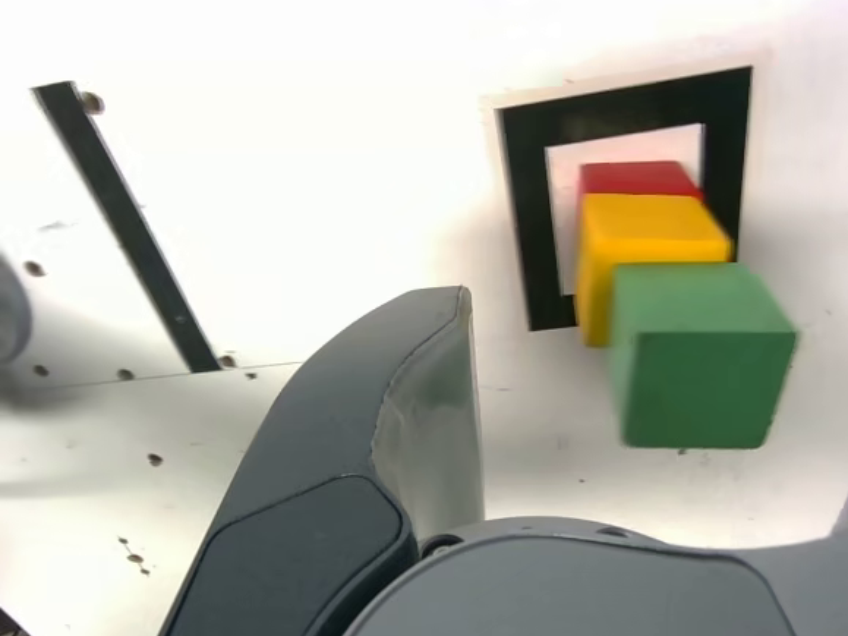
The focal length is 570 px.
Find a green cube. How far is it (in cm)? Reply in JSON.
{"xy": [700, 350], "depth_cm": 14.2}
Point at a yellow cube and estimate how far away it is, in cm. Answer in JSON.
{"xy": [623, 227], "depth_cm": 17.9}
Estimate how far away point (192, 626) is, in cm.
6.1
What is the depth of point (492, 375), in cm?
30.3
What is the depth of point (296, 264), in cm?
27.4
